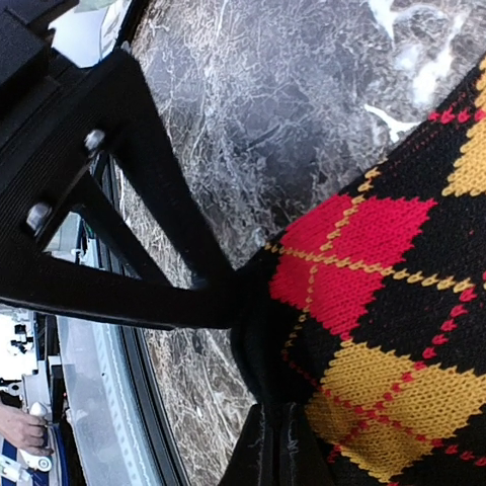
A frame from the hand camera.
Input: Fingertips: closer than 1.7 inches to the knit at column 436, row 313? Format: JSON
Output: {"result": false}
